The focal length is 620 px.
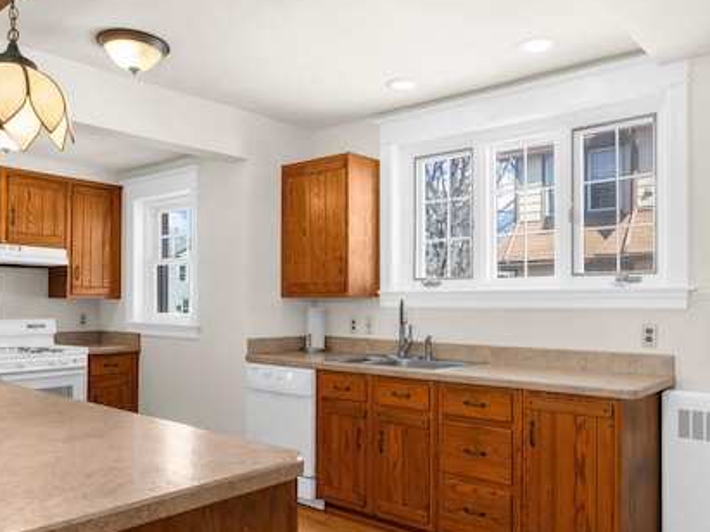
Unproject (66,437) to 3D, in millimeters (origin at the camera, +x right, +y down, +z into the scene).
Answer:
(-673, 404, 1459)

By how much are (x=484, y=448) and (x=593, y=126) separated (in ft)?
5.84

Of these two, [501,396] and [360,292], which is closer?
[501,396]

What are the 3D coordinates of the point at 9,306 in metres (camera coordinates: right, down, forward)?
(-2.89, 0.35, 5.32)

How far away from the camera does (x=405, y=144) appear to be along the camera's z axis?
13.3ft

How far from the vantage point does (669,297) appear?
2.87 meters

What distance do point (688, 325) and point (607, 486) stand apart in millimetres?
890

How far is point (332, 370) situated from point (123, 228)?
3.10 metres

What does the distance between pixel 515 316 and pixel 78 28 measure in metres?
2.61

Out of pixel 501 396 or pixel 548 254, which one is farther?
pixel 548 254

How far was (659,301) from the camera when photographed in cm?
291

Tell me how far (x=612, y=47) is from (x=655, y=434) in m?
1.86

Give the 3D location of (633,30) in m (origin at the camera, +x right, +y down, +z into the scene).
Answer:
(1.16, -0.98, 2.60)

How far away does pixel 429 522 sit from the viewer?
3039 mm

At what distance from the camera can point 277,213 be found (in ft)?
14.4

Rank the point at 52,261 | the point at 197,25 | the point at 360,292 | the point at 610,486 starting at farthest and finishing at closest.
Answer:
the point at 52,261, the point at 360,292, the point at 197,25, the point at 610,486

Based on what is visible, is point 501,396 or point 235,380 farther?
point 235,380

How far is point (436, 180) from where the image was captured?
4.01 metres

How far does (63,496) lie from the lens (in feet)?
3.37

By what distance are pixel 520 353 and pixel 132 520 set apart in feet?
8.85

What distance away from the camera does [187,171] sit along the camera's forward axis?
16.7ft

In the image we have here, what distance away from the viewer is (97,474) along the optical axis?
3.80 feet

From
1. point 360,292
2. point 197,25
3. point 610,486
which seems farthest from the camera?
point 360,292
